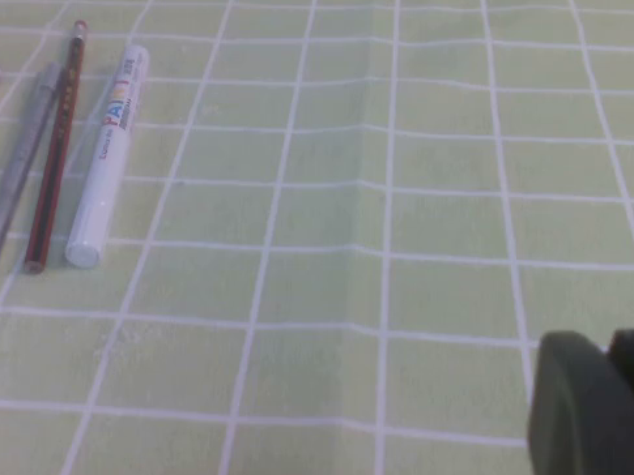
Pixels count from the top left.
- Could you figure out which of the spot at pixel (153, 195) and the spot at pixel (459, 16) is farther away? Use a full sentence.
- Depth comparison of the spot at pixel (153, 195) and the spot at pixel (459, 16): the farther is the spot at pixel (459, 16).
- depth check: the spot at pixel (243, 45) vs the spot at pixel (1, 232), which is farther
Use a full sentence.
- Checking the spot at pixel (243, 45) against the spot at pixel (1, 232), the farther from the camera turns out to be the spot at pixel (243, 45).
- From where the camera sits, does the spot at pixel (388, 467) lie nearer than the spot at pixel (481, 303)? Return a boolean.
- True
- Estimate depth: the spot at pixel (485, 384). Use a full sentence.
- Along the camera's viewing axis, the spot at pixel (485, 384) is 26.4 centimetres out.
